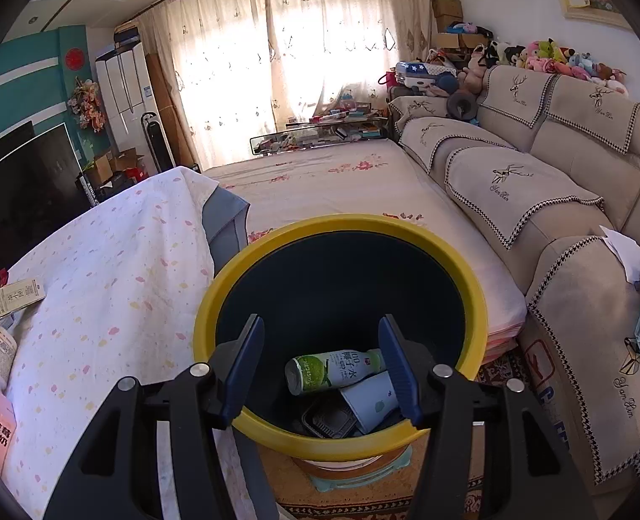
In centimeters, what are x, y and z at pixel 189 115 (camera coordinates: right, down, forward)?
(-138.7, -152.7, 217.0)

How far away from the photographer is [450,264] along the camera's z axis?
20.3cm

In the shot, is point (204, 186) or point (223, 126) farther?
point (223, 126)

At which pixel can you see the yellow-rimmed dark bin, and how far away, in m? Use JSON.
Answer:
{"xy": [469, 292], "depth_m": 0.173}

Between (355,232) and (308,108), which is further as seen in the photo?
(308,108)

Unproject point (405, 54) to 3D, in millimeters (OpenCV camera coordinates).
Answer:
(856, -2038, 1861)

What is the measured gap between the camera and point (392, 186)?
4.468 ft

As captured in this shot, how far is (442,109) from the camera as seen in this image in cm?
149.4

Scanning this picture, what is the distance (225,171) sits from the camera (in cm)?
211.1

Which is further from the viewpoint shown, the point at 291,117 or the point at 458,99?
the point at 291,117

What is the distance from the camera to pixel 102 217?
0.938 ft

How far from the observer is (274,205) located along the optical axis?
1.377 meters

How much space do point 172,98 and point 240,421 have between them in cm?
302.1

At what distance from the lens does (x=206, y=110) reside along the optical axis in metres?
2.170

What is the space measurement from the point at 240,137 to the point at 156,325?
2.692m

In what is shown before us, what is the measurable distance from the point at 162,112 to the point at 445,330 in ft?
9.420

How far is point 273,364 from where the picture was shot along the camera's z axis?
30.4 centimetres

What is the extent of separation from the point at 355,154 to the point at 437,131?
0.739m
